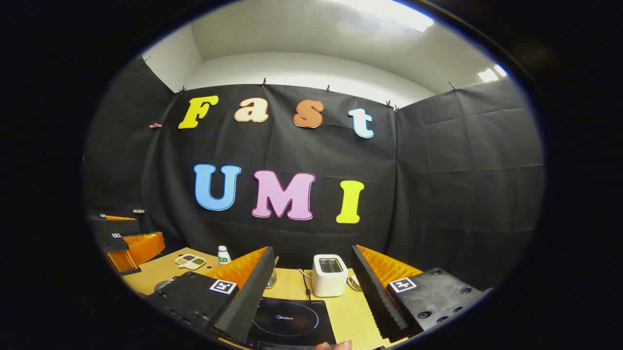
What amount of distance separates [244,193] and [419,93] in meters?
2.39

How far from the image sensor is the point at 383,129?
1080mm

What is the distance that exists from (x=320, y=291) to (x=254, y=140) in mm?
989

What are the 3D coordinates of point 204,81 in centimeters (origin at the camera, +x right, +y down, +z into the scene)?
(-107.8, -109.7, 98.0)

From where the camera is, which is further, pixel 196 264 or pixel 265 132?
pixel 265 132

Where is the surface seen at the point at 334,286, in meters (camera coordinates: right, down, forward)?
(0.083, 0.451, 0.448)

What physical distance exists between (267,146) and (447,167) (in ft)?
3.68

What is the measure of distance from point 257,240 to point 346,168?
0.77 meters

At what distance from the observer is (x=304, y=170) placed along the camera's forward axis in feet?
3.15

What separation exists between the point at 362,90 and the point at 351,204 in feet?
4.07

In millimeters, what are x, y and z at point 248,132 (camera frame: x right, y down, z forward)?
(-419, -345, 930)

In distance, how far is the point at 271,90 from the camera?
1.00 m

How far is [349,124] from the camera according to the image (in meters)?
1.05

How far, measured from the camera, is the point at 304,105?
1.04 m

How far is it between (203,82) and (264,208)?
1523 millimetres

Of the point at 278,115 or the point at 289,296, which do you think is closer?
the point at 289,296

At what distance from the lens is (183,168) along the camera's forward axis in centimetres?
78.1

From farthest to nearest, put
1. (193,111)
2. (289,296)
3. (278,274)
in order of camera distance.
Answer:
(193,111)
(278,274)
(289,296)

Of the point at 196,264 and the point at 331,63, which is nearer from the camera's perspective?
the point at 196,264

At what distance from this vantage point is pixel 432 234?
66.5cm

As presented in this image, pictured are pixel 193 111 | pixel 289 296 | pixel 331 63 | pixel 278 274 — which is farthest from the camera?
pixel 331 63

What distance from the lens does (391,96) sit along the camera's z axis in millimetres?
1306

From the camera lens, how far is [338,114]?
105.9cm
